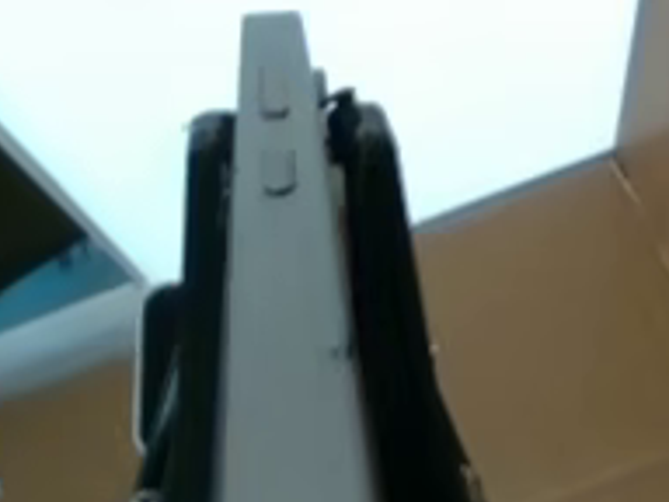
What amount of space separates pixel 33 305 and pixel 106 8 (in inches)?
14.41

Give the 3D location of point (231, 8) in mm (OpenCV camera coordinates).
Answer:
(-52, -120, 566)

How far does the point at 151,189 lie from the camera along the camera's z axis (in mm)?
710

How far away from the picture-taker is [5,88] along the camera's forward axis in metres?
0.570

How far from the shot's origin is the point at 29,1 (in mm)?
516

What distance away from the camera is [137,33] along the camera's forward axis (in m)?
0.560

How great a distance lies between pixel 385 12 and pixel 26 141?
210mm

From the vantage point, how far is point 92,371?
848mm

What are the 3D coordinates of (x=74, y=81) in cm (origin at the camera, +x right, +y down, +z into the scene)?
(-13.4, -8.7, 58.0)

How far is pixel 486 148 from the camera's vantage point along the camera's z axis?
791 mm

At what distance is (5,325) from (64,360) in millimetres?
55

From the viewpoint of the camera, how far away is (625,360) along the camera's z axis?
2.649 feet

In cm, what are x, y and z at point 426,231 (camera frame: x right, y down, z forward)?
(6.8, -1.4, 85.8)

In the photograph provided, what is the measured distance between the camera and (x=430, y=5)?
61.7 centimetres

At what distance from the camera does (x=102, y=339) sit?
0.854 meters
